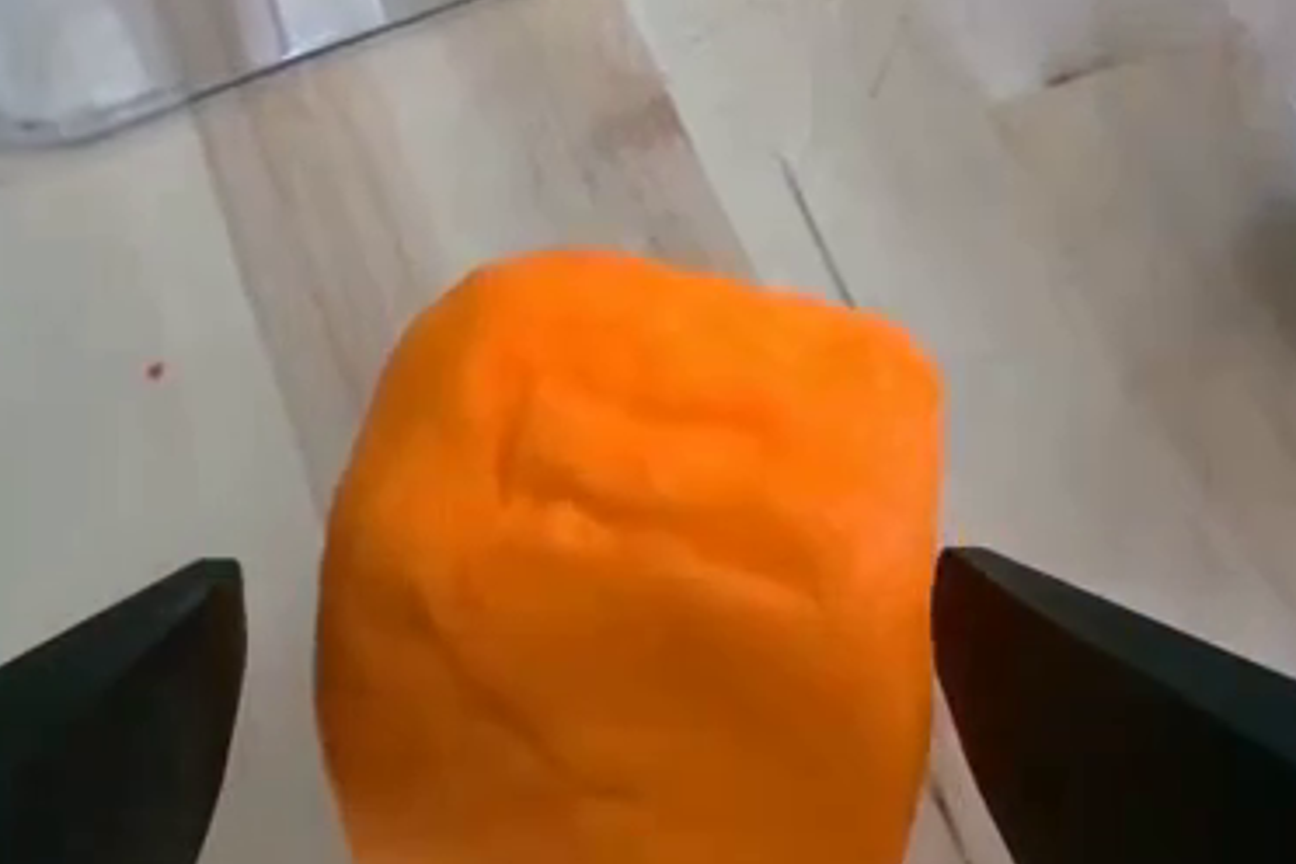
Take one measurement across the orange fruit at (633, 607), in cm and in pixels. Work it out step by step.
Real size: about 5.6 cm
Endpoints: (327, 543), (930, 671)
Size in the image = sqrt((930 - 327)^2 + (671 - 543)^2) = 616 px
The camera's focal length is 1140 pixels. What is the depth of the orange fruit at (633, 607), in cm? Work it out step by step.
Depth = focal length * real size / size in the image = 1140 * 5.6 / 616 = 10.4 cm
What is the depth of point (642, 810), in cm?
10.2
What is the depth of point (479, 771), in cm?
10.3
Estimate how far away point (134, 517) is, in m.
0.168
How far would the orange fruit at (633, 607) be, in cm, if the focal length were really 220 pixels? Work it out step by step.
Depth = focal length * real size / size in the image = 220 * 5.6 / 616 = 2.0 cm
